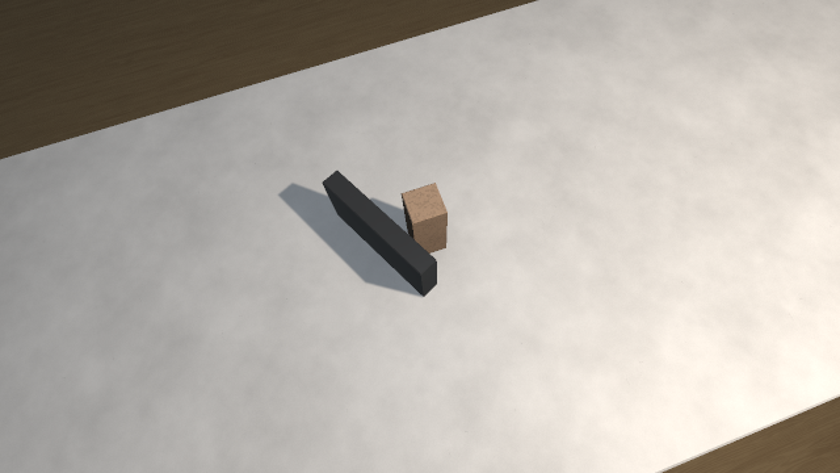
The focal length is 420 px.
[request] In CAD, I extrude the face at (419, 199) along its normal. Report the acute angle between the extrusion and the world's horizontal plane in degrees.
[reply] roughly 90°
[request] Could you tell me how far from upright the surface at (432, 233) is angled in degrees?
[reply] roughly 0°
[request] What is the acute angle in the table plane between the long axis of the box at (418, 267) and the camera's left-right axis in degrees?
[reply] roughly 45°
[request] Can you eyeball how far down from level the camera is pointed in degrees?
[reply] roughly 66°
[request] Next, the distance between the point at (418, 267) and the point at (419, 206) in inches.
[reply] roughly 2 inches
